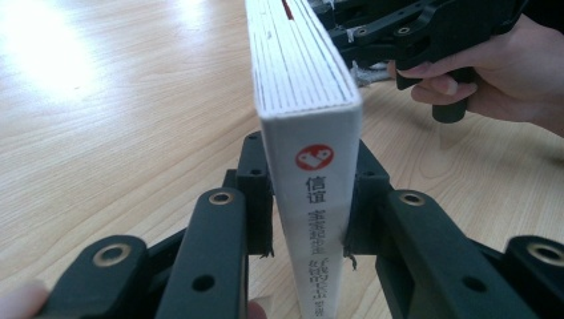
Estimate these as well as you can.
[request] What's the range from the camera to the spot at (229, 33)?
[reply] about 32.7 cm
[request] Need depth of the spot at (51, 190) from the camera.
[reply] about 17.0 cm
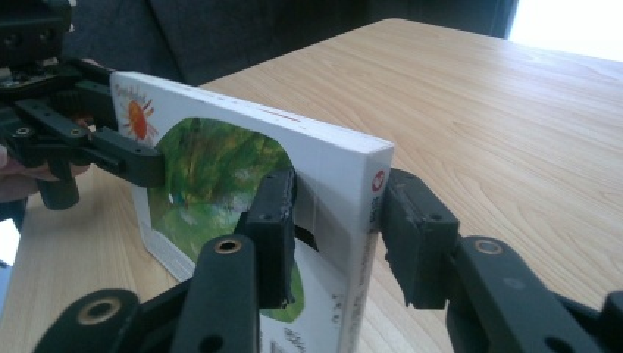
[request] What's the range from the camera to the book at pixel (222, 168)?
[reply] about 13.3 cm
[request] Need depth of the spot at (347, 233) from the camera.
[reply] about 9.1 cm
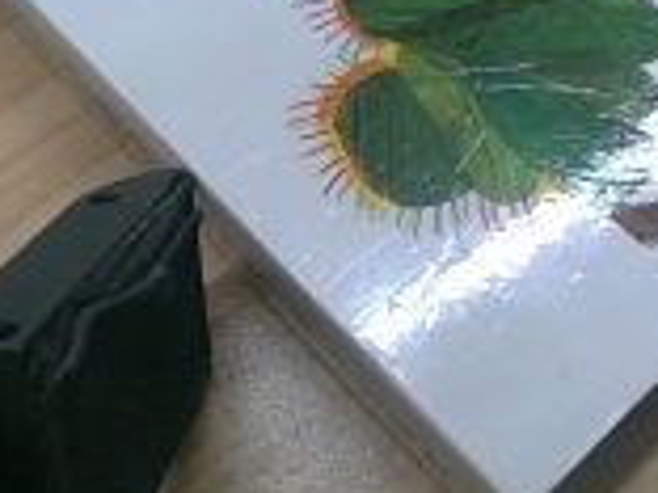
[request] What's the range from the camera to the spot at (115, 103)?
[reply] about 10.3 cm
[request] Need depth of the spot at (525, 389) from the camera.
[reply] about 8.4 cm
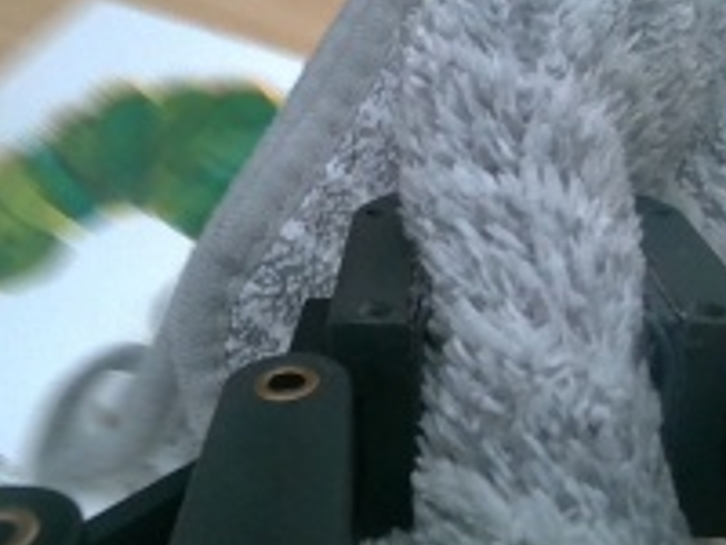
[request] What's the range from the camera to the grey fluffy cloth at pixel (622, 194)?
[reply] about 8.4 cm
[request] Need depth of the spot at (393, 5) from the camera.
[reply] about 10.1 cm
